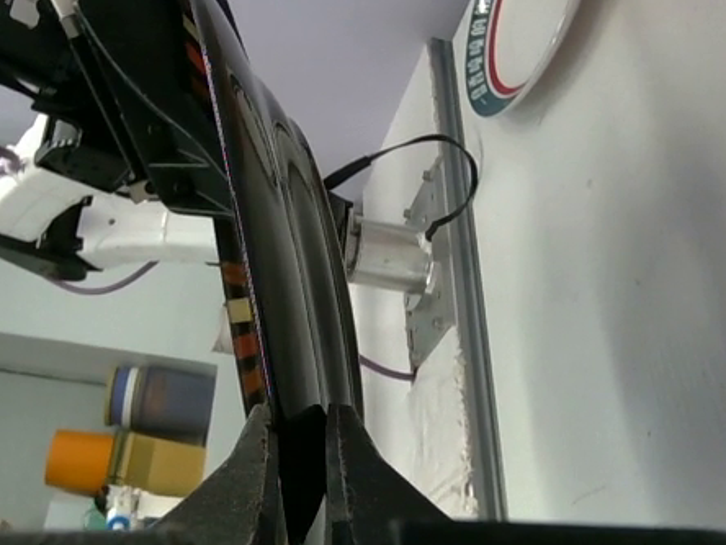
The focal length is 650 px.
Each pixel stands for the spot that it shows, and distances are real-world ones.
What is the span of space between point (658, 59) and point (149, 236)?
0.43 metres

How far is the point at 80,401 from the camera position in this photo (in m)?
2.22

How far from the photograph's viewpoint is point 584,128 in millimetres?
415

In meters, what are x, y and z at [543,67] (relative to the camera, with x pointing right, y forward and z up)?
(0.119, 0.447, 0.135)

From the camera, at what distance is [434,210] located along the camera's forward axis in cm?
63.8

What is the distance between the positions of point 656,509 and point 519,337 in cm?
17.1

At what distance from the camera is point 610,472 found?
32.5 centimetres

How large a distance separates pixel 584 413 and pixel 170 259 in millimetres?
408

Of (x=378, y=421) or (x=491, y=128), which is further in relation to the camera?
(x=378, y=421)

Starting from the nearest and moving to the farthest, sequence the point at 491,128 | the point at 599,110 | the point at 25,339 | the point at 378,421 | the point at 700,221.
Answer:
1. the point at 700,221
2. the point at 599,110
3. the point at 491,128
4. the point at 378,421
5. the point at 25,339

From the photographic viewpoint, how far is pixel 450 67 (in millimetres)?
730

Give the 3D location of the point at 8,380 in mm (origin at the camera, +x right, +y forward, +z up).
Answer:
(-1285, 2207, -390)

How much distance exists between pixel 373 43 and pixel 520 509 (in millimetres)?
579

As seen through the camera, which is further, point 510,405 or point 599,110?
point 510,405

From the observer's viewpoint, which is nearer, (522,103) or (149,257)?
(522,103)

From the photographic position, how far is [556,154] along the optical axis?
44.4cm

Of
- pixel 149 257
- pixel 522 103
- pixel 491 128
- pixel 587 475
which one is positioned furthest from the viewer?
pixel 149 257

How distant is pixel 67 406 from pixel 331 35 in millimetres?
1913

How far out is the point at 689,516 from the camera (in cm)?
27.0

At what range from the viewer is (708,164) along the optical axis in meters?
0.30

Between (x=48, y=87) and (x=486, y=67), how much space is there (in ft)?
1.17

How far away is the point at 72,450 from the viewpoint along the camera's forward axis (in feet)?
6.45

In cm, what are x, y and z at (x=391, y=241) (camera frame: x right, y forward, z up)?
(2.5, 60.6, 2.8)
